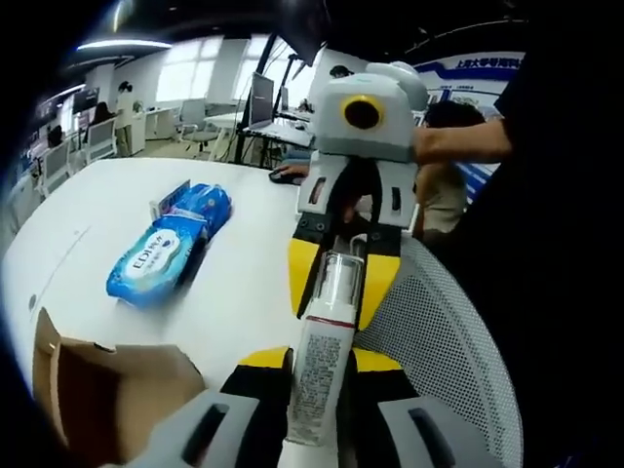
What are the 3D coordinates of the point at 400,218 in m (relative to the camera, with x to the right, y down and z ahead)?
(0.052, -0.023, 0.127)

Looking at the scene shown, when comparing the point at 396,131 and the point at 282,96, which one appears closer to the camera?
the point at 396,131

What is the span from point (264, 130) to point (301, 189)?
29.39 inches

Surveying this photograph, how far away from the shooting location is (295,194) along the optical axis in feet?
1.784

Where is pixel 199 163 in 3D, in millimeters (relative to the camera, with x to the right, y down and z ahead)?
(-415, -309, 565)

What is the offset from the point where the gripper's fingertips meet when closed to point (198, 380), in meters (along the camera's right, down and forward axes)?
(-0.117, 0.074, 0.022)

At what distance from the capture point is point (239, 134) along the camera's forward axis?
2.381 ft

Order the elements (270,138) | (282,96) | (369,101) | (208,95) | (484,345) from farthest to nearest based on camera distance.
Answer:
(208,95)
(282,96)
(270,138)
(484,345)
(369,101)

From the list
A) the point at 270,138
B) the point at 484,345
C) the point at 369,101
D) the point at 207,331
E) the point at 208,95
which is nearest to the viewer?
the point at 369,101

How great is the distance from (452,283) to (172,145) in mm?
3885

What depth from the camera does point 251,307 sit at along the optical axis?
0.261 m

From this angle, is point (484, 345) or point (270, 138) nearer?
point (484, 345)

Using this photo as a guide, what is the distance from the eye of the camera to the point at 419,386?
171mm

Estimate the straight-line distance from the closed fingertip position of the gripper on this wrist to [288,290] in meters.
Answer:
0.184

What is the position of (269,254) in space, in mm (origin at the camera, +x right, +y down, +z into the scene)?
(-88, 2, 346)

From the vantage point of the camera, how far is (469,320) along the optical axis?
0.160 metres

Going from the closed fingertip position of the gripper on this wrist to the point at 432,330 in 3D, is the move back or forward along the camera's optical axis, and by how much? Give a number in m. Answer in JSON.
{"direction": "forward", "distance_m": 0.065}

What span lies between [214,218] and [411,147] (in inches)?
13.33

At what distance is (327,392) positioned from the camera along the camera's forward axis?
88 mm

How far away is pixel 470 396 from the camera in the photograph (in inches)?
4.89

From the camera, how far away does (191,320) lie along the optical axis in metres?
0.216

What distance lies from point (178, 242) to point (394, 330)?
1.047 feet

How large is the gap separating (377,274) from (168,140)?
430.3 cm

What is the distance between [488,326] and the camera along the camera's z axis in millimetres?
145

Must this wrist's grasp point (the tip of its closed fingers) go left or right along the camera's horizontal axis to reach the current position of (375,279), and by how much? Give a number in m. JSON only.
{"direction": "right", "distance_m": 0.034}

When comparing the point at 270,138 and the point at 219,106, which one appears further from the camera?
the point at 219,106

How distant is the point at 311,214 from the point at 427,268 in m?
0.159
